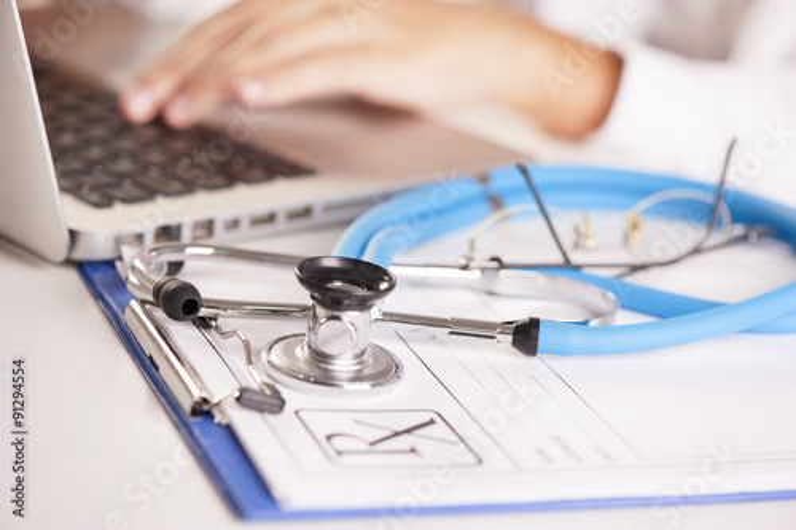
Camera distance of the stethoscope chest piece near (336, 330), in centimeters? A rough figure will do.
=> 48
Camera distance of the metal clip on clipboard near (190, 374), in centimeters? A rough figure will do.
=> 47
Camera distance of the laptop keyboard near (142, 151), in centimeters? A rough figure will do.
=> 67
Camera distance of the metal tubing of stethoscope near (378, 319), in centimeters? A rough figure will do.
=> 51
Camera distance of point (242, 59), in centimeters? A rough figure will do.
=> 79
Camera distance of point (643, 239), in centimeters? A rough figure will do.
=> 66
